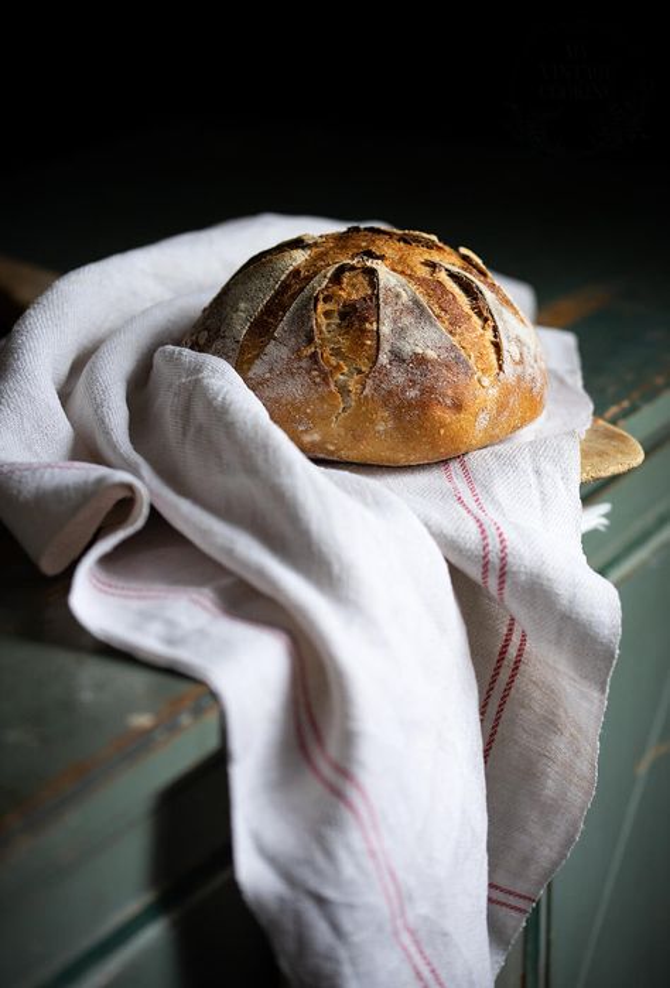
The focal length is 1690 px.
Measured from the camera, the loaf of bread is 984 millimeters away.
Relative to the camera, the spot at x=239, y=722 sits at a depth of 849 millimeters.
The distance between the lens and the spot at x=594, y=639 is 955 millimeters.
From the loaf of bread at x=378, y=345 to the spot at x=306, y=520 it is 146 millimeters.
